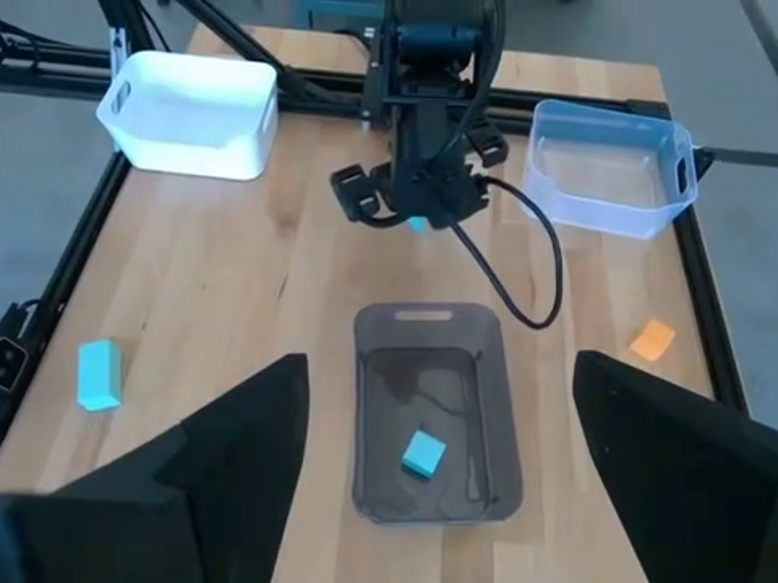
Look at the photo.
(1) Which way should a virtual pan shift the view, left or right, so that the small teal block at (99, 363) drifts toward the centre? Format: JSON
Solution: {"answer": "left"}
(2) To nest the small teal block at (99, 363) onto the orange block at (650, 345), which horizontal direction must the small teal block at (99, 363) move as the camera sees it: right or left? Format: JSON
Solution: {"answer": "right"}
